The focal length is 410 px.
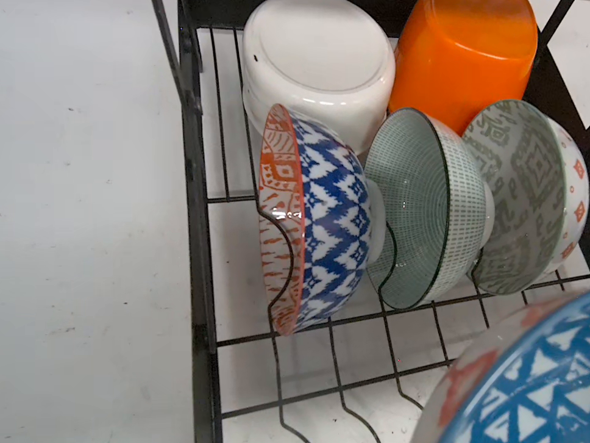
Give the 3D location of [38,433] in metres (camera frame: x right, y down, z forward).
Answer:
(-0.131, 0.107, 0.254)

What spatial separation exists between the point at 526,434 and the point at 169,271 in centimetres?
24.0

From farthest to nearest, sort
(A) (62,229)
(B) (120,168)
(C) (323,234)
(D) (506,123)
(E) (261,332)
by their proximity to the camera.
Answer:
(B) (120,168)
(A) (62,229)
(E) (261,332)
(D) (506,123)
(C) (323,234)

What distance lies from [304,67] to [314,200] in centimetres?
12.4

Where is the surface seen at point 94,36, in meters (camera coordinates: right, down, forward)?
(-0.147, -0.132, 0.388)

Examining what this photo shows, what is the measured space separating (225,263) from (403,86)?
176 mm

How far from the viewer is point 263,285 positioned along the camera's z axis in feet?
0.958

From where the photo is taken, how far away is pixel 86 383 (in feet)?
0.870

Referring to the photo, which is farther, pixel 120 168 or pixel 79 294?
pixel 120 168

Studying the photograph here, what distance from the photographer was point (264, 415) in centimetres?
25.3

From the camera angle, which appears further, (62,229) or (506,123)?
(62,229)

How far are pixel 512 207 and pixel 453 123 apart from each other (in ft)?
0.279

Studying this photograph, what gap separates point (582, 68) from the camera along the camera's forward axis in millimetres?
413

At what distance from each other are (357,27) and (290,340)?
20.6 cm

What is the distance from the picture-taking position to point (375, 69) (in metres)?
0.282

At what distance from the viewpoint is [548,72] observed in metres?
0.314

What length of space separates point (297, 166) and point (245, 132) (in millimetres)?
171

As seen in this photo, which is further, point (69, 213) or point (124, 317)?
point (69, 213)

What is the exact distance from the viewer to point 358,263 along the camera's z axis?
203 millimetres

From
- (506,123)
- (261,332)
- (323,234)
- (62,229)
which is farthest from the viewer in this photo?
(62,229)

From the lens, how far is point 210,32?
0.400 meters

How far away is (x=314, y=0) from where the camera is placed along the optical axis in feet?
1.006

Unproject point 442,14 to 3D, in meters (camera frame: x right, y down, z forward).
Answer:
(0.100, -0.130, 0.273)
